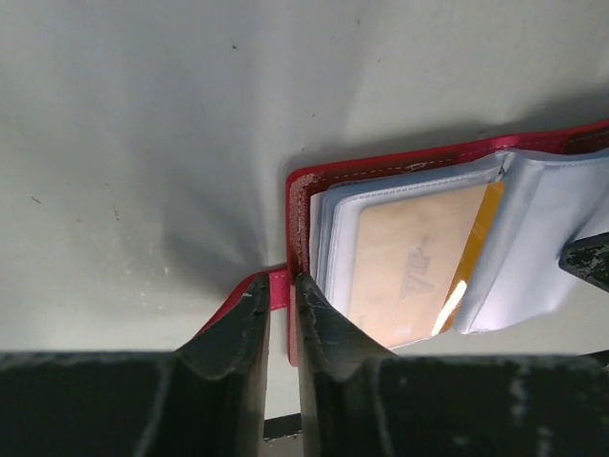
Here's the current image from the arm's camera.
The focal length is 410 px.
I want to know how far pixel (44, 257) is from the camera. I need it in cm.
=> Approximately 11.4 cm
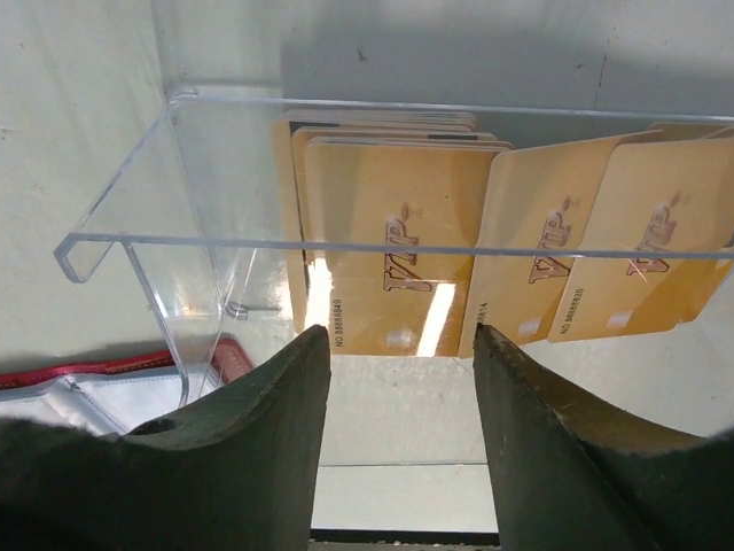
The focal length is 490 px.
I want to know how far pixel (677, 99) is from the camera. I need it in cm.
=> Approximately 13.4 cm
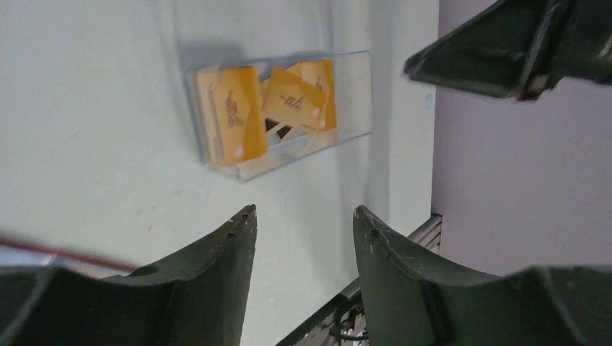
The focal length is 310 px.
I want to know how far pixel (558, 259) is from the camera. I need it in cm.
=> Approximately 61.1 cm
